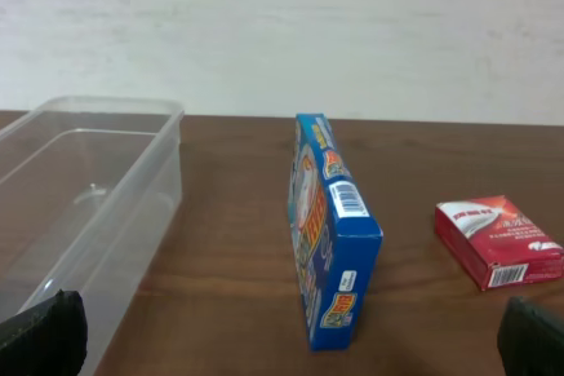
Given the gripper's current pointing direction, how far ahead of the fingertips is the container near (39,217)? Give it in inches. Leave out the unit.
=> 10
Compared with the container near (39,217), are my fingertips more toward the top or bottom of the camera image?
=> bottom
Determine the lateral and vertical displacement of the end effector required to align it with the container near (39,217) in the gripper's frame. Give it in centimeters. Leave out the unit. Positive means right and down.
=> [-23, 12]
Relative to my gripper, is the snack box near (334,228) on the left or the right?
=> right
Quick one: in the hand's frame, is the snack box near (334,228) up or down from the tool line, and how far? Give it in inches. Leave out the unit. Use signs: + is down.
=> 2
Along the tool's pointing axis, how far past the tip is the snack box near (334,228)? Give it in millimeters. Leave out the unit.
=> 136
